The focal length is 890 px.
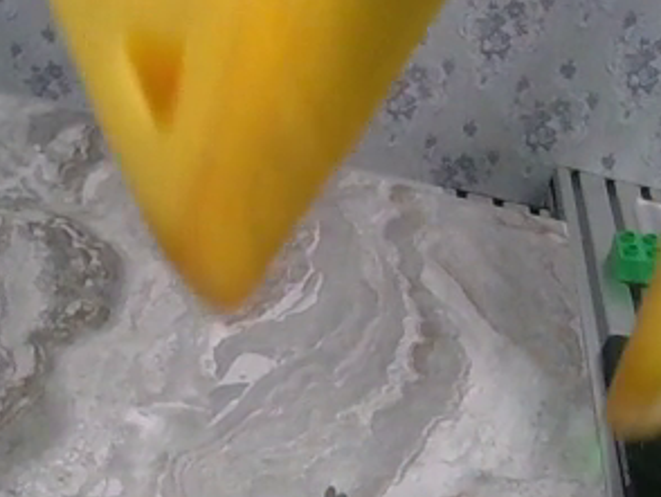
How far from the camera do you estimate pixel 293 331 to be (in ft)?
1.688

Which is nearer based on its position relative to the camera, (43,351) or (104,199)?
(43,351)

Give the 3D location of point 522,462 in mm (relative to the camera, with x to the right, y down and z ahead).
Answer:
(103, 115, 467)

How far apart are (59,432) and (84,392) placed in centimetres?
2.9

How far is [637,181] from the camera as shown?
73.5cm

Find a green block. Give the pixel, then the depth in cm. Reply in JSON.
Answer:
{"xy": [632, 252], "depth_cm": 61.6}

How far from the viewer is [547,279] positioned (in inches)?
23.89

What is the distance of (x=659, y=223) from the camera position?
696 millimetres

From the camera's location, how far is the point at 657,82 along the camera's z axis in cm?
68.9

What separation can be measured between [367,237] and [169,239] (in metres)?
0.539

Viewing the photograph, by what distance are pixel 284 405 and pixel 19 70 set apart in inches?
16.98

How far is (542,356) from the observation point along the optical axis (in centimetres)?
54.1

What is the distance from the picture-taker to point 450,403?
1.614 feet

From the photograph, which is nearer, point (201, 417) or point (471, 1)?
point (201, 417)

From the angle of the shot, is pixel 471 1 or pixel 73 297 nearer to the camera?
pixel 73 297

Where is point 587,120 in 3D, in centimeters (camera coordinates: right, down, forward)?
(20.1, -9.9, 71.1)

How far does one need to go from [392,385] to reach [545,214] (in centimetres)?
26.7

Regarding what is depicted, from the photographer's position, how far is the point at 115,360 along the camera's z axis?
1.537 ft
